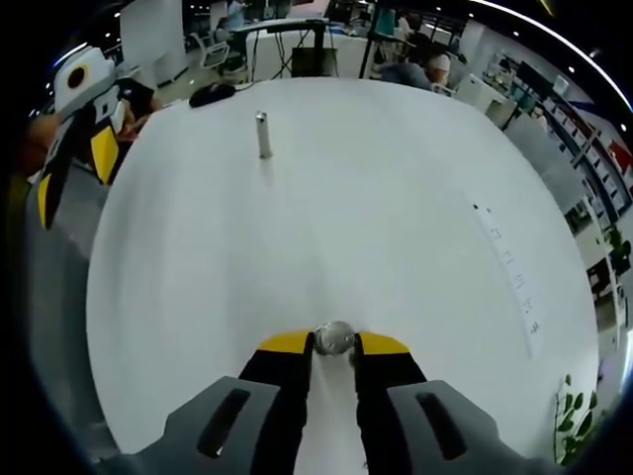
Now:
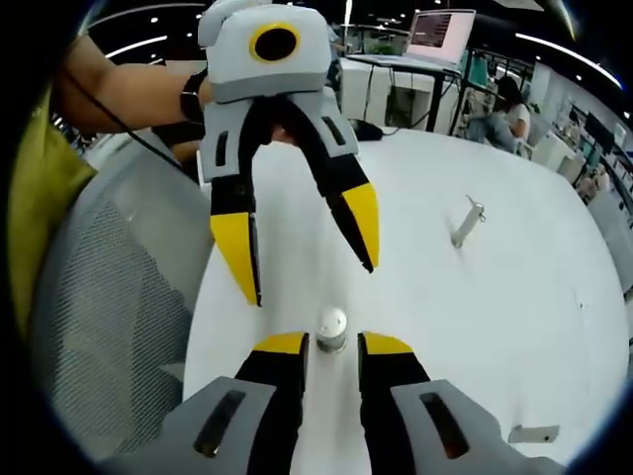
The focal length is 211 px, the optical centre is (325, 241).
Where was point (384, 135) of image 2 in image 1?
[237, 91]
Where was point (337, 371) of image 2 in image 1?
[154, 268]
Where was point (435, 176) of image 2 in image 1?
[271, 110]
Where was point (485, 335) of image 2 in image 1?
[284, 227]
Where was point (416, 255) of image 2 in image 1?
[222, 173]
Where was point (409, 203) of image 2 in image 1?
[233, 137]
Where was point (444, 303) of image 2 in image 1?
[238, 203]
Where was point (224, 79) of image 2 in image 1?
moved
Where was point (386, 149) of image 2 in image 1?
[234, 102]
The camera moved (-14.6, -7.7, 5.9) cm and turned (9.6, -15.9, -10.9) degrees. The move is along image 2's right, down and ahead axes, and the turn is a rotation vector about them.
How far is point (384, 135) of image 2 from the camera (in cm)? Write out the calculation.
Same point in image 1: (237, 91)
Lens distortion: too large to triangulate
Depth ≈ 39.5 cm
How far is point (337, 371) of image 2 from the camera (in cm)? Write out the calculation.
Same point in image 1: (154, 268)
Lens distortion: too large to triangulate
Depth ≈ 14.9 cm
